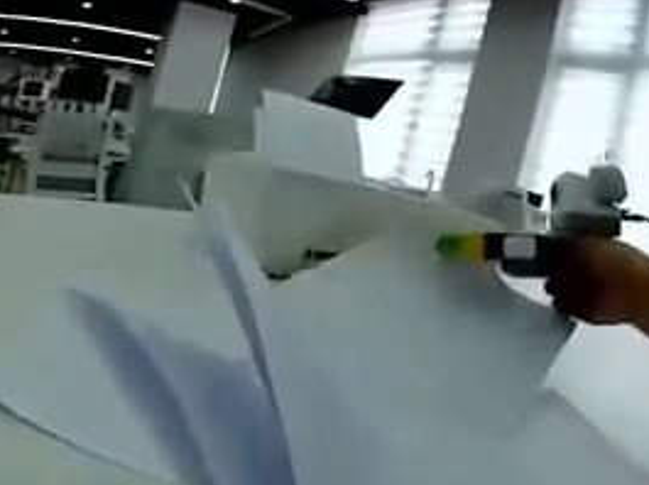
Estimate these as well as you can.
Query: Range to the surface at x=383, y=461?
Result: Depth: 0.28 m.
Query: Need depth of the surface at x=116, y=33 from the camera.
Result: Its depth is about 5.98 m.
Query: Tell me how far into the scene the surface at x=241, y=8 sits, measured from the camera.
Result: It's about 5.66 m away.
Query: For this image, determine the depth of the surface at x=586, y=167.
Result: Roughly 2.71 m from the viewpoint.
